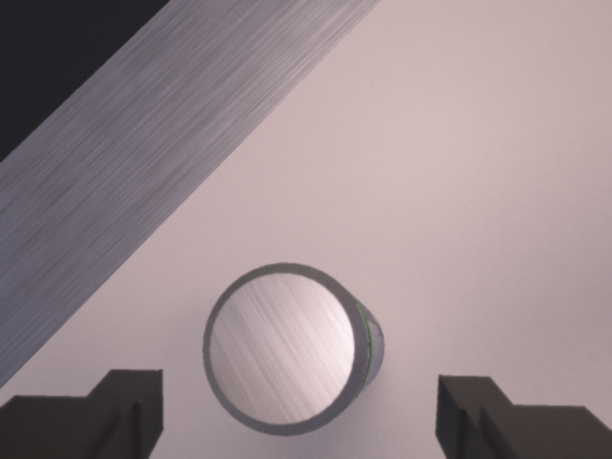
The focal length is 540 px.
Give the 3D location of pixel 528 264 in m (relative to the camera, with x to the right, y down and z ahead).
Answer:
(0.117, 0.018, 0.285)

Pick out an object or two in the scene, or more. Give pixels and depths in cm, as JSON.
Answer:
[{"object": "can", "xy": [290, 349], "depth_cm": 16.4}]

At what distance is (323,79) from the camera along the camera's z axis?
327 mm

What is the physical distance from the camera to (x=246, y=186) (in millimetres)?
322

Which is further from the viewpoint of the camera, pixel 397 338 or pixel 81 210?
pixel 81 210

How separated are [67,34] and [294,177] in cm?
126.9

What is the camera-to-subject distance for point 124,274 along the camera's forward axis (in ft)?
1.065

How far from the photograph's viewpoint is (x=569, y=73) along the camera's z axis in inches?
11.87

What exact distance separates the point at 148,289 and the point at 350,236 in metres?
0.123

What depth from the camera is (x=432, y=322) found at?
0.942 feet

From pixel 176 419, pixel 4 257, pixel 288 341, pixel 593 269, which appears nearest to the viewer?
pixel 288 341

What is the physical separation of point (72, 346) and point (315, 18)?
9.77 inches

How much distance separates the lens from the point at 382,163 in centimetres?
31.0

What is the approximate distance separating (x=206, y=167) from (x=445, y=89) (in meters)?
0.149

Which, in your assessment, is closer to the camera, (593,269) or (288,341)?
(288,341)

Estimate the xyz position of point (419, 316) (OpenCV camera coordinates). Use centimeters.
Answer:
(6.1, 4.7, 28.9)

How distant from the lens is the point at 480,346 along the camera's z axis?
0.921 feet

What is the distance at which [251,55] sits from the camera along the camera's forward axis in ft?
1.115
